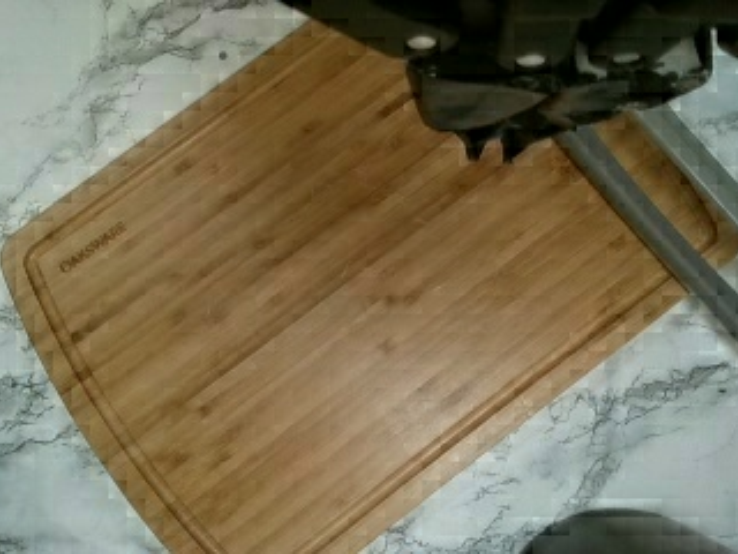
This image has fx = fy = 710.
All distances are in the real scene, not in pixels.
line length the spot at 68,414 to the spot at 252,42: 268 millimetres
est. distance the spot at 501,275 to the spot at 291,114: 173 millimetres
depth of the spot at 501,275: 452 millimetres
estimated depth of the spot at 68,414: 448 millimetres
